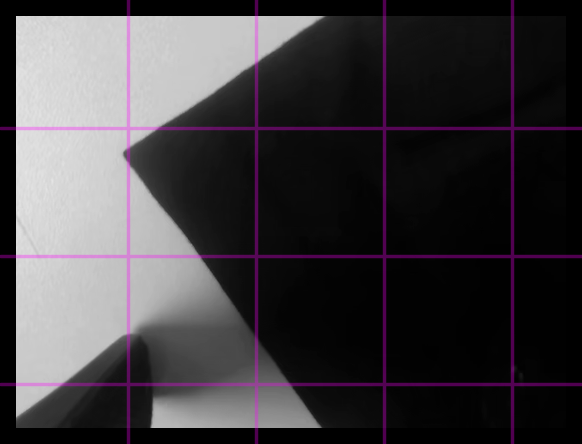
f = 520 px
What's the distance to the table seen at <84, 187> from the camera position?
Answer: ~113mm.
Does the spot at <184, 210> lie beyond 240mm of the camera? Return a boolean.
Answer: False
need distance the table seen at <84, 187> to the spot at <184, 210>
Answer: ~22mm.
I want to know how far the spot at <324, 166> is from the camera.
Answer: ~109mm.
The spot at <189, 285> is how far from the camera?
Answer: ~121mm.
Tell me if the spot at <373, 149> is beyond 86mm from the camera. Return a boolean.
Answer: True
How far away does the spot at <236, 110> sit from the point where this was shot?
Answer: ~105mm.
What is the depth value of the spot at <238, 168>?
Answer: ~108mm.
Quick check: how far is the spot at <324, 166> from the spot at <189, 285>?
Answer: ~42mm.
